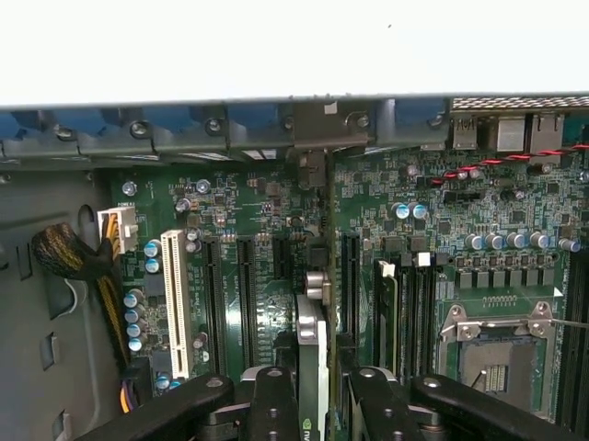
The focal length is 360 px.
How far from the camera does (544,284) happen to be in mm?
220

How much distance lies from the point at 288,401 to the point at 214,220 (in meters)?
0.137

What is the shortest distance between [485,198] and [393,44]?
7.39 inches

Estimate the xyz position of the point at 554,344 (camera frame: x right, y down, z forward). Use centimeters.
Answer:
(16.9, 7.7, 23.2)

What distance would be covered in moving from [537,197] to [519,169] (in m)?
0.022

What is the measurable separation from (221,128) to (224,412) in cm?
7.5

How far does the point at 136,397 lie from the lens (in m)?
0.202

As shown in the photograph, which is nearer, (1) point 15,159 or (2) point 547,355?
(1) point 15,159

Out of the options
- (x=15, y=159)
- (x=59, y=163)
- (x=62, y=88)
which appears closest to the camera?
(x=62, y=88)

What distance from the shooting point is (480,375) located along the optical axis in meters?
0.231

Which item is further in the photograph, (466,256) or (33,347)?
(466,256)

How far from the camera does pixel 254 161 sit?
20.8 centimetres

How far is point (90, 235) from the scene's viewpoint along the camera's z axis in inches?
7.61

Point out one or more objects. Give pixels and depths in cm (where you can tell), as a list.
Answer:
- gpu (312, 353)
- green motherboard (442, 197): 21.5 cm

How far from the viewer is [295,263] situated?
21.6 centimetres

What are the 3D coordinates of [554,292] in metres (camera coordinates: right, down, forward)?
(0.165, 0.043, 0.227)

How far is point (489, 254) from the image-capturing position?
22.2cm

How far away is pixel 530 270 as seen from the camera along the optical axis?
0.717 ft
